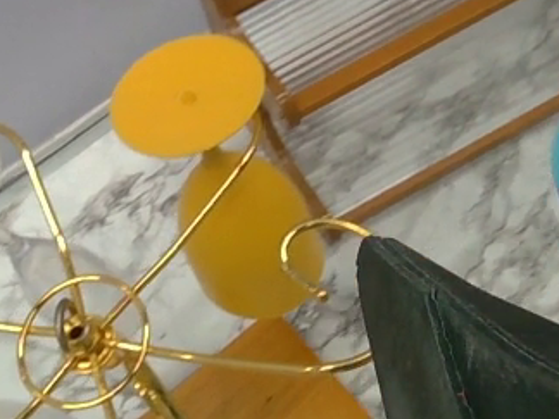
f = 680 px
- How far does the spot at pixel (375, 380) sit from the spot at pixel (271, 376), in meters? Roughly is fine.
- 0.08 meters
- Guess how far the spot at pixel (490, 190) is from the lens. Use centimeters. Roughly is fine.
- 63 centimeters
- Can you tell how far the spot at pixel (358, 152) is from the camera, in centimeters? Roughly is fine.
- 67 centimeters
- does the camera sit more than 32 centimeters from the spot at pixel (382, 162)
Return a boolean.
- True
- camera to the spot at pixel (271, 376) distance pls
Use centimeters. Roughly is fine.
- 56 centimeters
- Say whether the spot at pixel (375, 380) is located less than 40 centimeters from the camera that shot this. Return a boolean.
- False
